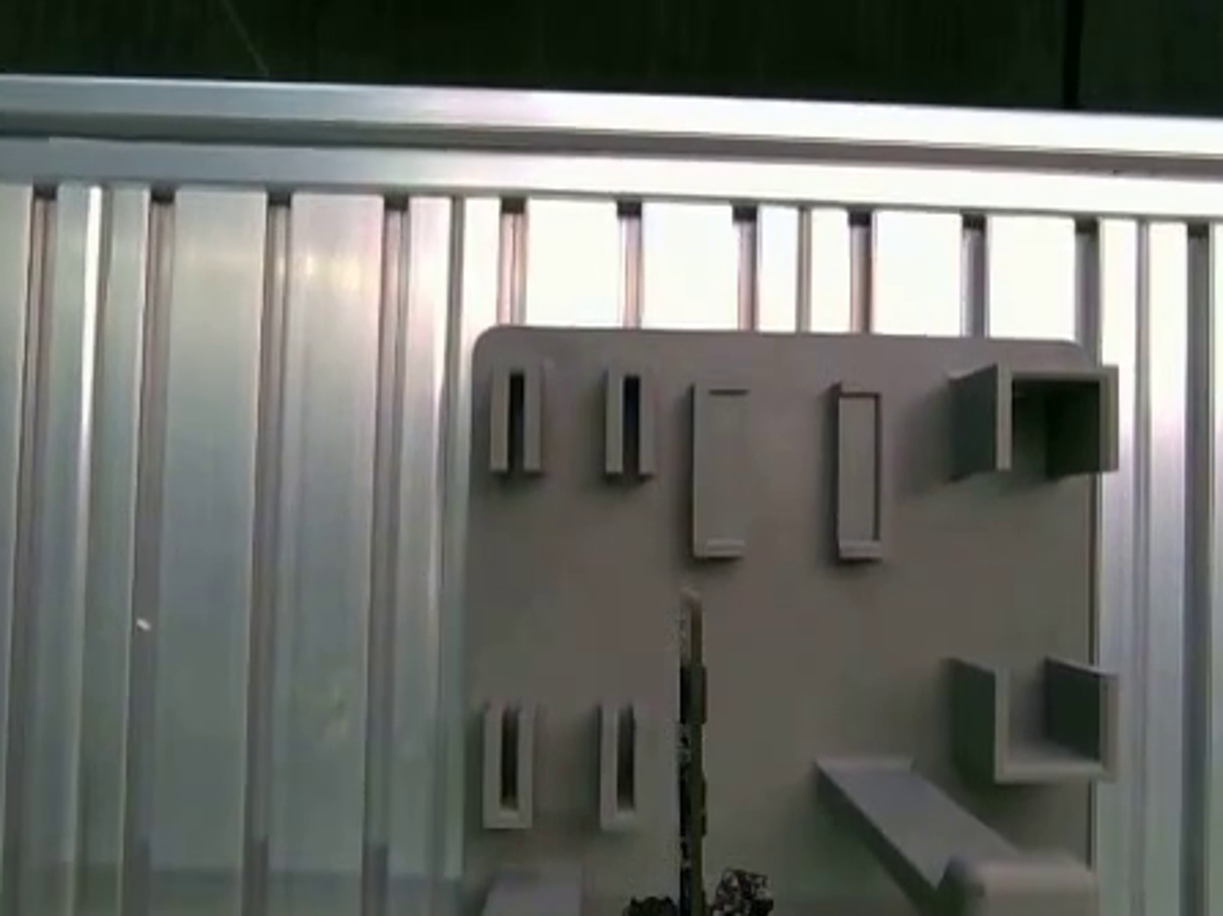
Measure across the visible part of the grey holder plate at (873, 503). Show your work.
Real span ~ 19.8 cm
Edge pixels: (466, 668), (1099, 674)
Span in pixels = sqrt((1099 - 466)**2 + (674 - 668)**2) = 633 px
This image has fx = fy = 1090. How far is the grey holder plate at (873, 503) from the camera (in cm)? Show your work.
Distance from the camera = focal length * real span / span in pixels = 1090 * 19.8 / 633 = 34.1 cm
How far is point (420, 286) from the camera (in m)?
0.364
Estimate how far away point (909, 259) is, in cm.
37.0
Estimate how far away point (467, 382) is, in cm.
36.3
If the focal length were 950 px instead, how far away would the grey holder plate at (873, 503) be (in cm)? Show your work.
Distance from the camera = focal length * real span / span in pixels = 950 * 19.8 / 633 = 29.7 cm
